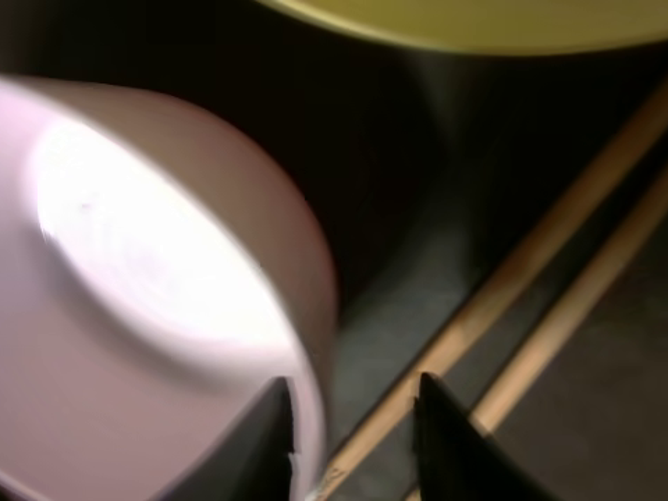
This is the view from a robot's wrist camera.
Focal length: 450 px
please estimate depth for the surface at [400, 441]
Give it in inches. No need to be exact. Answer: 6 in.
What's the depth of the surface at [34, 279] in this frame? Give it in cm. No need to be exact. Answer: 14 cm.
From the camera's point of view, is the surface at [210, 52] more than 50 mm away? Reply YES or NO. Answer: YES.
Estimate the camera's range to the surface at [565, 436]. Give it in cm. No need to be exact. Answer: 13 cm.
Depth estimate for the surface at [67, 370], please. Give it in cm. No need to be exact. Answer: 14 cm.
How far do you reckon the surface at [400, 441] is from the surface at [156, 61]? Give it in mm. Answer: 130 mm.
